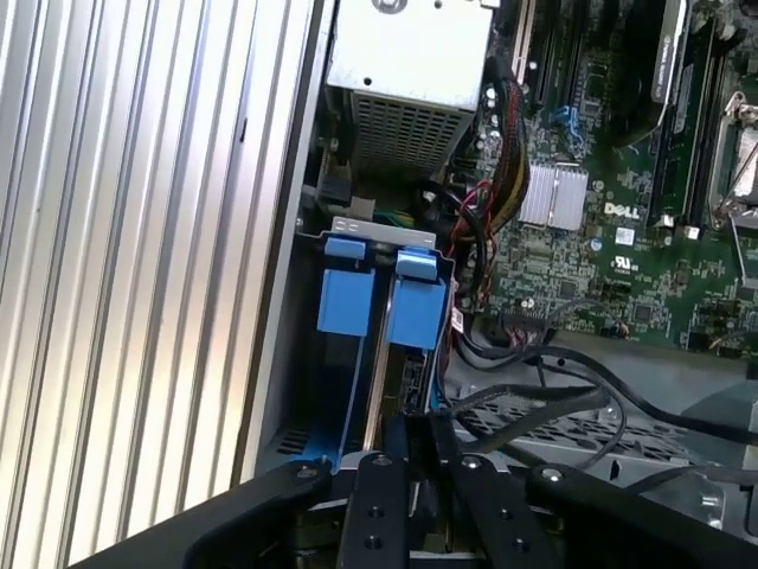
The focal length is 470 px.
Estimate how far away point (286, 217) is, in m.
0.188
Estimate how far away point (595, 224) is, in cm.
33.9
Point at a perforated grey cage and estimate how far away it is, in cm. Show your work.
Pixel: (406, 62)
Edges: (327, 80), (480, 89)
Size in pixels = √((480 - 327)² + (89 - 80)²) = 153 px
Actual size ≈ 6.2 cm
Distance = focal length · actual size / size in pixels = 470 · 6.2 / 153 = 19.0 cm
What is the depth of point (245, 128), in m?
0.347
